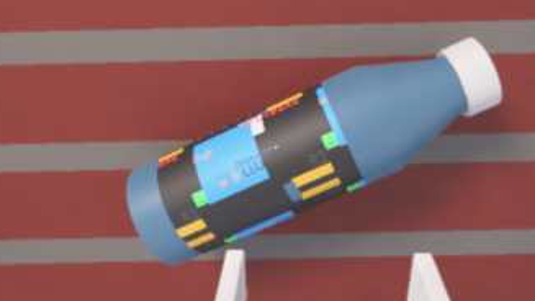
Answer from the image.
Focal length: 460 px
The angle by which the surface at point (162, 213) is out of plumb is 71°.
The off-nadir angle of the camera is 19°.
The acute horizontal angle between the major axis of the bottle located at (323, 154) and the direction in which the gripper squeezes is 26°.
